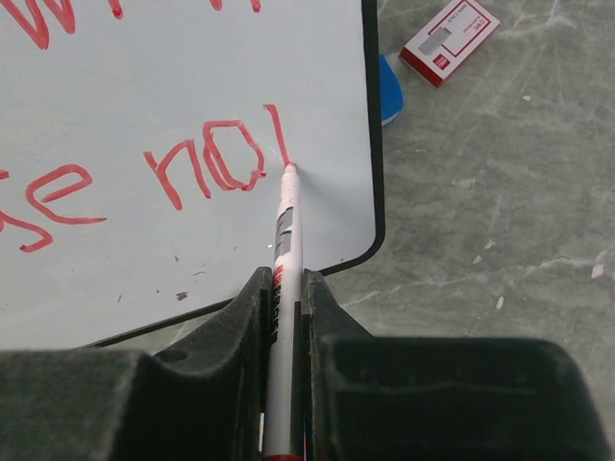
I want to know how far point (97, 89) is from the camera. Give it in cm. 14.7 centimetres
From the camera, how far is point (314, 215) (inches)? 8.5 inches
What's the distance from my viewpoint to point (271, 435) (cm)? 9.3 centimetres
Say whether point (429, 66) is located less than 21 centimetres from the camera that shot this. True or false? false
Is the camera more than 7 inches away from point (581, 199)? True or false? true
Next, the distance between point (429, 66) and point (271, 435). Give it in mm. 268 millimetres
